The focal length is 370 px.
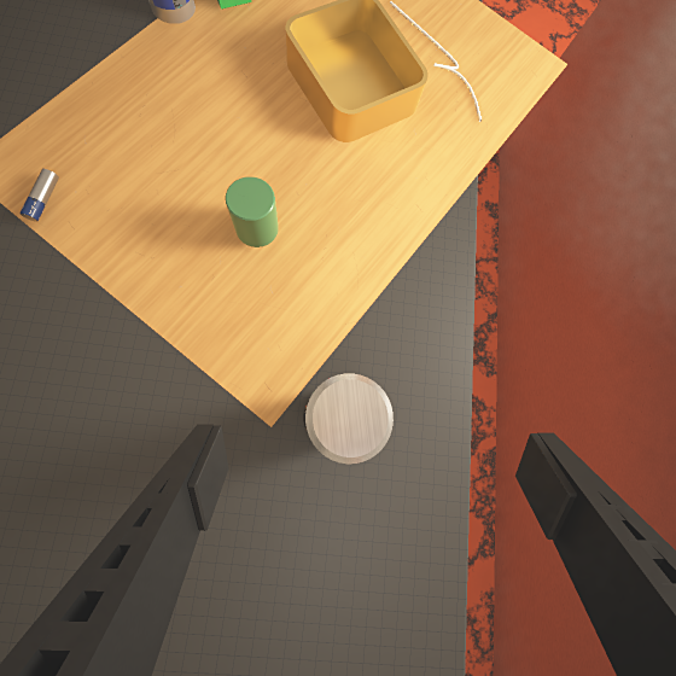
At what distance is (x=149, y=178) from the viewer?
37.8 cm

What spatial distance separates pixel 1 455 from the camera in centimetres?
31.2

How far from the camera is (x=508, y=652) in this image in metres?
0.813

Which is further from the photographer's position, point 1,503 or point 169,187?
point 169,187

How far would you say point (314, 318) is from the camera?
0.364 m

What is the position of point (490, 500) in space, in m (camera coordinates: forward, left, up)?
(0.941, -0.391, -0.416)

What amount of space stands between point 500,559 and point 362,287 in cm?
86.1

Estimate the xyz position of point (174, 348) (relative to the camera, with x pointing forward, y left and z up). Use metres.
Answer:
(0.345, 0.154, -0.010)

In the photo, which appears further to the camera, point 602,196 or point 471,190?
point 602,196

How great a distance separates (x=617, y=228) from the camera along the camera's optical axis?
66.0 centimetres

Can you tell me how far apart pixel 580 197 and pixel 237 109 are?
0.717 meters

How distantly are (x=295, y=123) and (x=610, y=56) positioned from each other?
2.449 feet

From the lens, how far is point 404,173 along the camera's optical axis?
410 mm

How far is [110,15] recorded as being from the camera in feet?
1.360

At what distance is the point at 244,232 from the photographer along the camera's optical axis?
1.133 feet

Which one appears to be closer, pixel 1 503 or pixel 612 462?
pixel 1 503

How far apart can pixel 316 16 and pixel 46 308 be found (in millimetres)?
410
